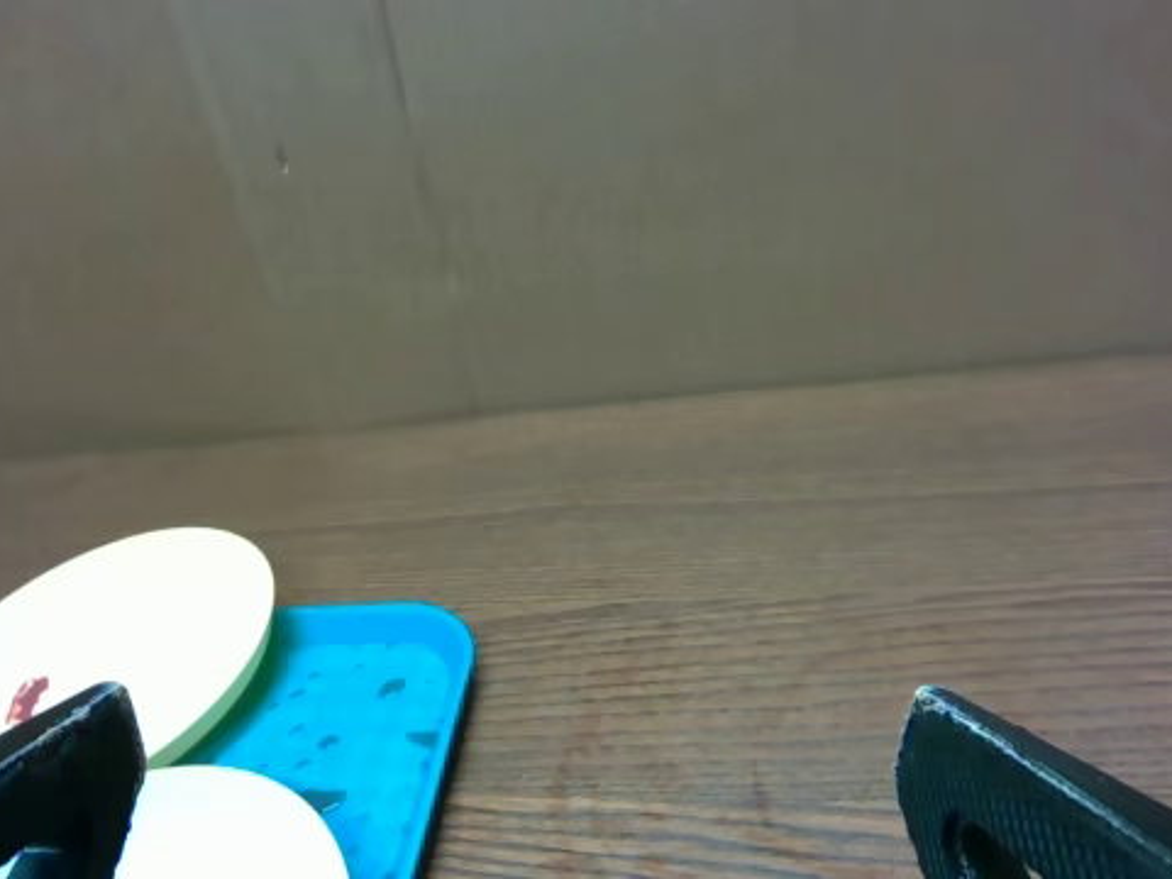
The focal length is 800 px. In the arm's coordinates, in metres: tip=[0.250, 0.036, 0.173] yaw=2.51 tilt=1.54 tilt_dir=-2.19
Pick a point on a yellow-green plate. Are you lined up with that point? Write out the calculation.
Yellow-green plate: pixel (111, 638)
Where the gripper would land, going straight down: below the picture
Gap right in the picture ≈ -0.262 m
Gap up in the picture ≈ 0.270 m
Picture right, in the arm's axes = (cos(yaw), sin(yaw)) = (cos(2.51), sin(2.51)) = (-0.807, 0.590)
Picture up, in the arm's axes = (-sin(yaw), cos(yaw)) = (-0.590, -0.807)
Move = gap right × picture right + gap up × picture up = -0.262 × (-0.807, 0.590) + 0.270 × (-0.590, -0.807) = (0.052, -0.372) m
Target = tip + move = (0.250, 0.036) + (0.052, -0.372) = (0.302, -0.336) m
Distance to move = √(0.052² + (-0.372)²) = 0.376 m
Lined up (within 0.02 m)? 0.376 ≥ 0.02, so no
